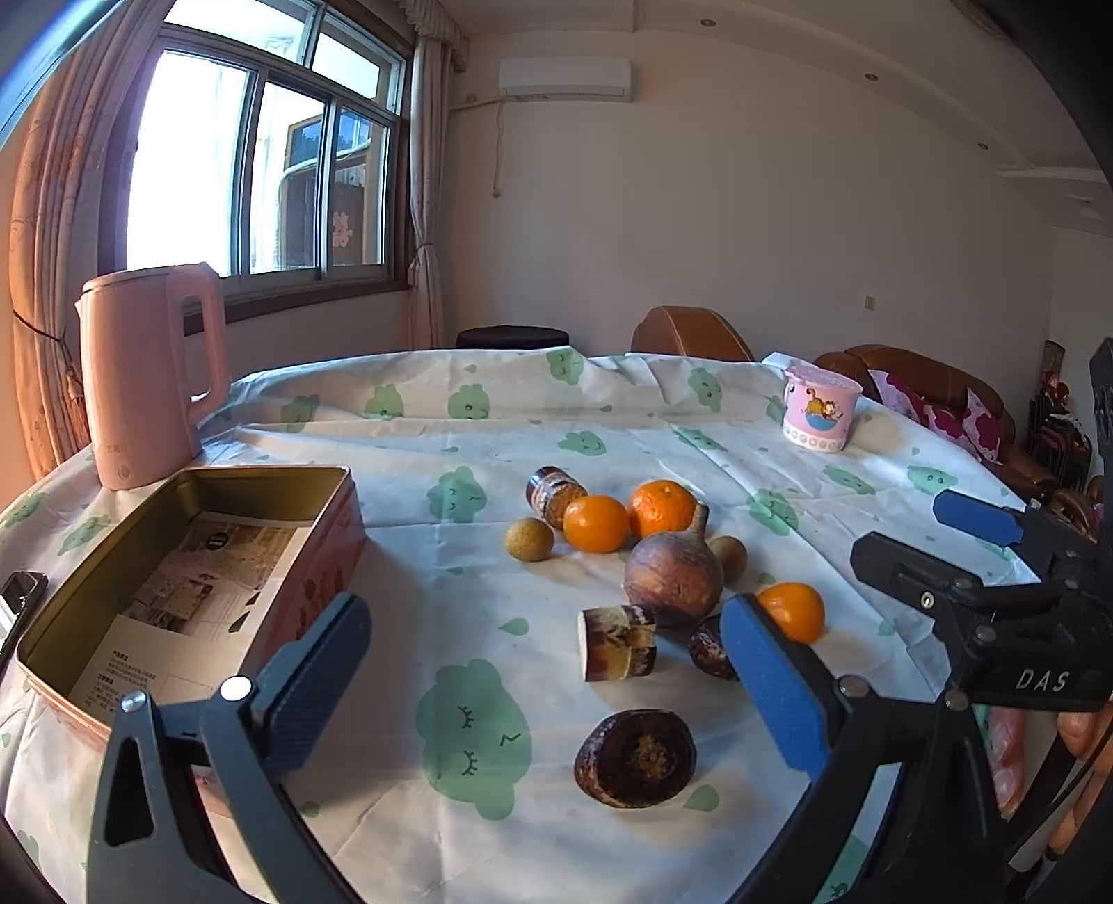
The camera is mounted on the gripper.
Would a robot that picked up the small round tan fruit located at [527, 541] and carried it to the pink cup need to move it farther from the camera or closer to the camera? farther
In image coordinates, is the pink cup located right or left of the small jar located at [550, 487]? right
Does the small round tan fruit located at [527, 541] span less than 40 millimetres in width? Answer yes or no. Yes.
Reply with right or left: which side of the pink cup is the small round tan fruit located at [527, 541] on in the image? left
